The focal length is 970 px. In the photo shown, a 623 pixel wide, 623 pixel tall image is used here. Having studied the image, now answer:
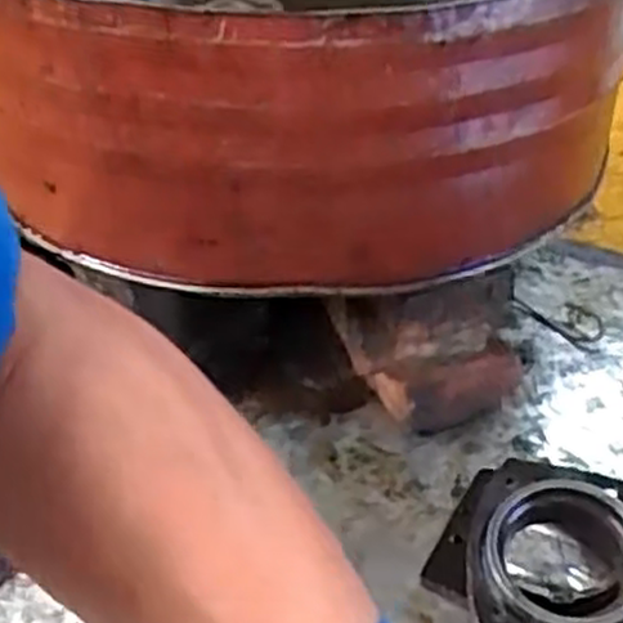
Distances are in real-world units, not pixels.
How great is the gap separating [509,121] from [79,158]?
0.29 m

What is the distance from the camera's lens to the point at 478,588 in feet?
2.20

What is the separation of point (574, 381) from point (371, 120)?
0.39 m

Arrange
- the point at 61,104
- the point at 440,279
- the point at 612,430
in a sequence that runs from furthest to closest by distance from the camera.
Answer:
1. the point at 612,430
2. the point at 440,279
3. the point at 61,104

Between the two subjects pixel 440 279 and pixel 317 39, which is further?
pixel 440 279

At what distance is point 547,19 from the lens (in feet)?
2.06

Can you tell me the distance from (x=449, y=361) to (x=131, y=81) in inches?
14.18

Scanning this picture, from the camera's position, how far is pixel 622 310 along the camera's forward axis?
3.129 ft

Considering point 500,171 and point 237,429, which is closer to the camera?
point 237,429

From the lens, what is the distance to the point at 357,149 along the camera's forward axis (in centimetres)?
61.5

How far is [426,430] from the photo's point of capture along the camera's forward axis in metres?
0.83

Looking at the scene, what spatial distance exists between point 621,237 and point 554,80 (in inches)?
20.61

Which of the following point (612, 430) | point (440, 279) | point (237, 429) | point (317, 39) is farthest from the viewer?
point (612, 430)

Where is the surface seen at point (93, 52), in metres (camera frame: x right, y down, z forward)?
(-0.128, -0.152, 0.587)

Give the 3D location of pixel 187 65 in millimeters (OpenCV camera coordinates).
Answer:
(-72, -143, 577)

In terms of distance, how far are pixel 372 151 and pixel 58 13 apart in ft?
0.66

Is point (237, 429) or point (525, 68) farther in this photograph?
point (525, 68)

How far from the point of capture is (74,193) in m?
0.67

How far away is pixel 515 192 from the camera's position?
685 millimetres

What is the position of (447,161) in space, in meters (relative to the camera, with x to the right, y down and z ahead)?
(0.089, -0.098, 0.642)

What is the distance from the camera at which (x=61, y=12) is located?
0.58 metres

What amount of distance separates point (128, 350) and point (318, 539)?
0.08 meters

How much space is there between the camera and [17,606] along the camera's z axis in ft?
2.28
